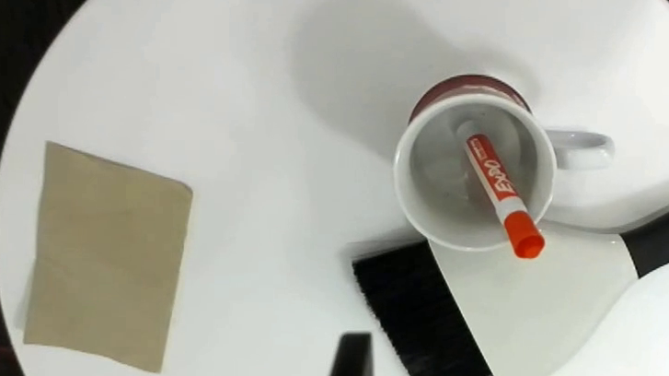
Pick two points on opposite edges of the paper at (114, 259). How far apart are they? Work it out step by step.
Real size ≈ 10.2 cm
Opposite edges: (37, 246), (179, 270)
Apparent size = √((179 − 37)² + (270 − 246)²) = 144 px
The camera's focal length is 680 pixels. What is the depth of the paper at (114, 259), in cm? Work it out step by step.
Distance from the camera = focal length × real size ÷ apparent size = 680 × 10.2 ÷ 144 = 48.2 cm
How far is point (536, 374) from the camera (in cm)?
52.9
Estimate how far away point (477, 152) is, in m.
0.436
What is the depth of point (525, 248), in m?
0.391
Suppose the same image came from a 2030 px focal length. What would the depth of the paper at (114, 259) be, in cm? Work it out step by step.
Distance from the camera = focal length × real size ÷ apparent size = 2030 × 10.2 ÷ 144 = 143.8 cm
